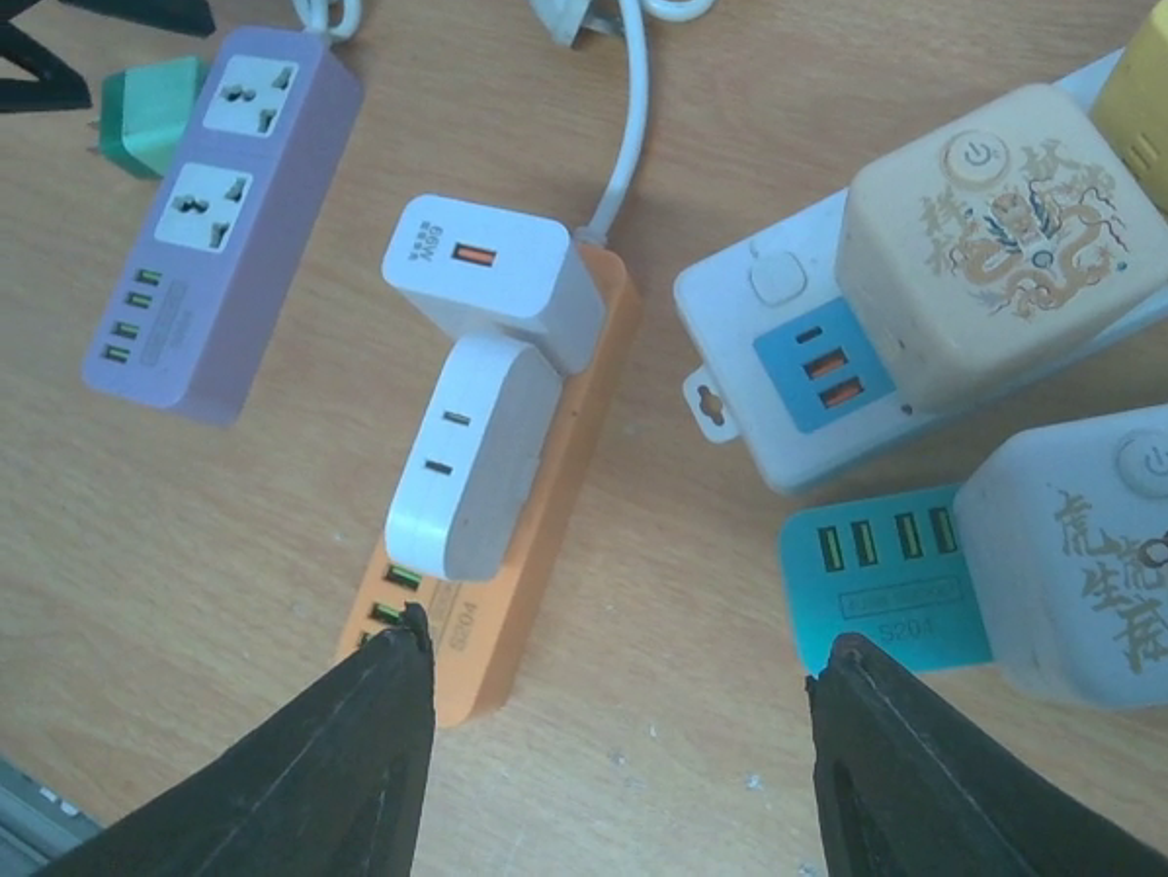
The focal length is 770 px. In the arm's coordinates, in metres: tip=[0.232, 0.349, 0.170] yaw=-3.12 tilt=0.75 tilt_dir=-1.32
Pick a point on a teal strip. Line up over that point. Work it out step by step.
Teal strip: at (879, 575)
Spot straight below the gripper: (728, 643)
Gap right in the picture ≈ 0.044 m
Gap up in the picture ≈ 0.019 m
Picture right, in the arm's axes = (cos(yaw), sin(yaw)) = (cos(-3.12), sin(-3.12)) = (-1.000, -0.022)
Picture up, in the arm's axes = (-sin(yaw), cos(yaw)) = (0.022, -1.000)
Move = gap right × picture right + gap up × picture up = 0.044 × (-1.000, -0.022) + 0.019 × (0.022, -1.000) = (-0.044, -0.020) m
Target = tip + move = (0.232, 0.349) + (-0.044, -0.020) = (0.188, 0.329) m
Distance to move = √((-0.044)² + (-0.020)²) = 0.048 m
Lined up already (within 0.02 m)? 0.048 ≥ 0.02, so no
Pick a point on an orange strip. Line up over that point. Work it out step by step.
Orange strip: at (512, 598)
Spot straight below the gripper: (728, 643)
Gap right in the picture ≈ -0.063 m
Gap up in the picture ≈ 0.013 m
Picture right, in the arm's axes = (cos(yaw), sin(yaw)) = (cos(-3.12), sin(-3.12)) = (-1.000, -0.022)
Picture up, in the arm's axes = (-sin(yaw), cos(yaw)) = (0.022, -1.000)
Move = gap right × picture right + gap up × picture up = -0.063 × (-1.000, -0.022) + 0.013 × (0.022, -1.000) = (0.063, -0.012) m
Target = tip + move = (0.232, 0.349) + (0.063, -0.012) = (0.295, 0.337) m
Distance to move = √(0.063² + (-0.012)²) = 0.064 m
Lined up already (within 0.02 m)? 0.064 ≥ 0.02, so no
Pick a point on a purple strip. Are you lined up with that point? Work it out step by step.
Purple strip: at (215, 213)
Spot straight below the gripper: (728, 643)
Gap right in the picture ≈ -0.185 m
Gap up in the picture ≈ 0.154 m
Picture right, in the arm's axes = (cos(yaw), sin(yaw)) = (cos(-3.12), sin(-3.12)) = (-1.000, -0.022)
Picture up, in the arm's axes = (-sin(yaw), cos(yaw)) = (0.022, -1.000)
Move = gap right × picture right + gap up × picture up = -0.185 × (-1.000, -0.022) + 0.154 × (0.022, -1.000) = (0.188, -0.150) m
Target = tip + move = (0.232, 0.349) + (0.188, -0.150) = (0.420, 0.199) m
Distance to move = √(0.188² + (-0.150)²) = 0.241 m
Lined up (within 0.02 m)? 0.241 ≥ 0.02, so no
